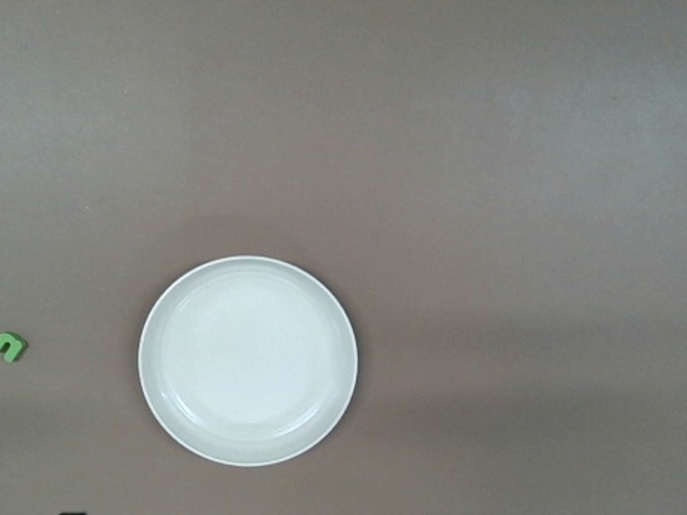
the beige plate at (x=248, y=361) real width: 19.8 cm
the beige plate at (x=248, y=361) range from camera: 54.1 cm
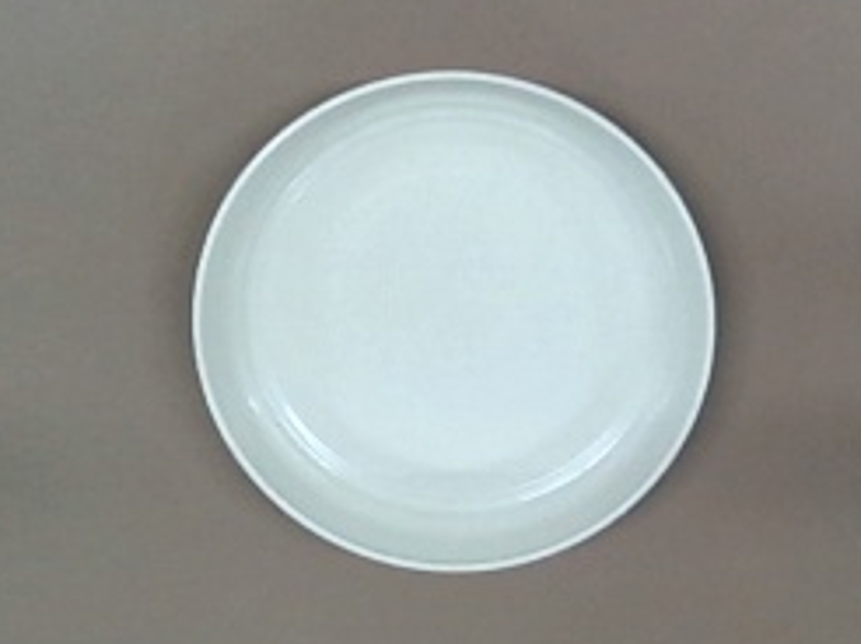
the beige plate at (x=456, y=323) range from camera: 53.6 cm
